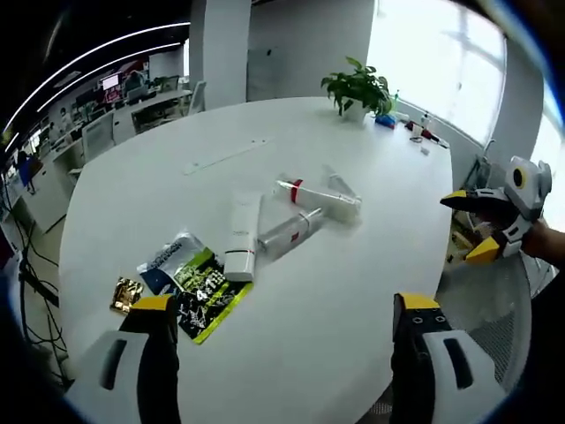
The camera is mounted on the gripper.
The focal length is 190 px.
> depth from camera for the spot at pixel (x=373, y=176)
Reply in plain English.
The range from the camera to the spot at pixel (x=373, y=176) is 475 millimetres.
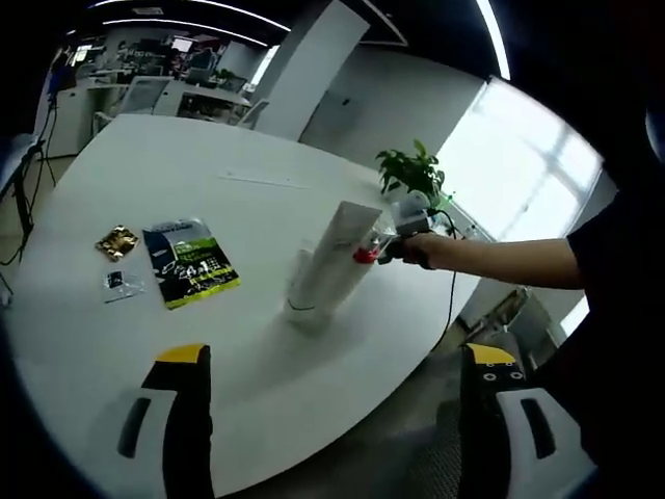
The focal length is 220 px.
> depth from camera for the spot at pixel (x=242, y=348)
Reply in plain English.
The range from the camera to the spot at pixel (x=242, y=348) is 223 millimetres.
